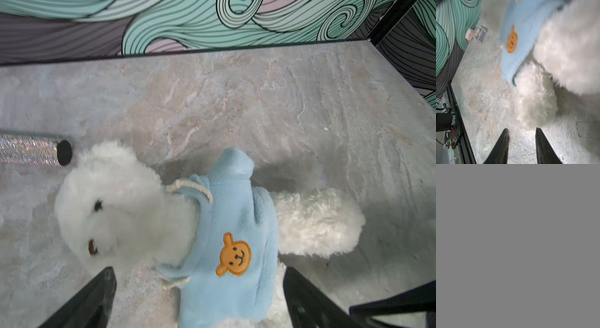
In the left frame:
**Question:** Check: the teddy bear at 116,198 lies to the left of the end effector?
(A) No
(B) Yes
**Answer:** B

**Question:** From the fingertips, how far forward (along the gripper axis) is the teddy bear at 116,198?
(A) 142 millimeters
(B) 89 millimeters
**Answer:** B

